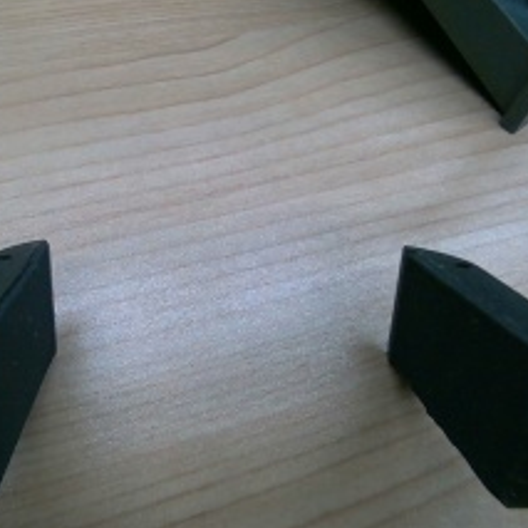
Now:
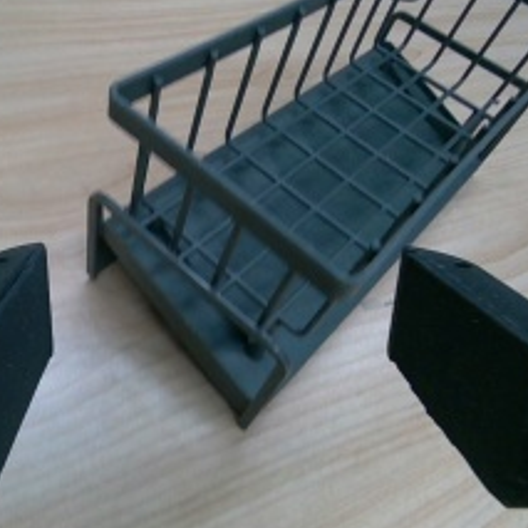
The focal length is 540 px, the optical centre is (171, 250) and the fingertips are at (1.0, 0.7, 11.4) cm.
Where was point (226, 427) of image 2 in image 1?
[483, 128]
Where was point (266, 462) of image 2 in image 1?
out of view
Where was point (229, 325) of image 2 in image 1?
out of view
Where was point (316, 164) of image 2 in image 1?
out of view
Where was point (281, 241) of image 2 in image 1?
out of view
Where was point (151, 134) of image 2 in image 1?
out of view
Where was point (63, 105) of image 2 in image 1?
out of view
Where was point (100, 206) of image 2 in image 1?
out of view
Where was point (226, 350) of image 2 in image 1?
out of view
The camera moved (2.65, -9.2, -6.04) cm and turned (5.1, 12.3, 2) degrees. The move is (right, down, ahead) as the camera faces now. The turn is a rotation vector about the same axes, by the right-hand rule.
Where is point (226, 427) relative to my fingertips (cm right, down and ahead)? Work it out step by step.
Match in image 1: (483, 128)
Lens distortion: small
With the camera's turn undone = (483, 128) rotated by (-5.1, -12.3, -2) degrees = (337, 179)
Shift in y = 179 - 427 = -248 px
Pixels from centre = 179 - 250 = -71 px
Depth = (focal length * move down - pixels from centre * move ahead) / shift = (540 * (-9.2) - (-71) * (-6.04)) / (-248) = (-4968 - 428.84) / (-248) = -5396.84 / (-248) = 21.8 cm
Right of the camera = (x - centre x) * depth / focal length = (226 - 171) * 21.8 / 540 = 2.2 cm
Down from the camera = (y - centre y) * depth / focal length = (427 - 250) * 21.8 / 540 = 7.1 cm
From the fingertips = (right, down, depth) - fingertips = (2.2, 7.1, 21.8) - (1.0, 0.7, 11.4) = (1.2, 6.4, 10.4) cm
Would the fingertips close on that exact spot? no
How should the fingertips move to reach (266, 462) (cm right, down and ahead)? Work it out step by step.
Match in image 1: out of view, so can't triangulate
Depth by eye ~ 21.1 cm
Right of the camera = (x - centre x) * depth / focal length = (266 - 171) * 21.1 / 540 = 3.7 cm
Down from the camera = (y - centre y) * depth / focal length = (462 - 250) * 21.1 / 540 = 8.3 cm
From the fingertips = (right, down, depth) - fingertips = (3.7, 8.3, 21.1) - (1.0, 0.7, 11.4) = (2.7, 7.6, 9.7) cm
Would the fingertips close on that exact spot? no
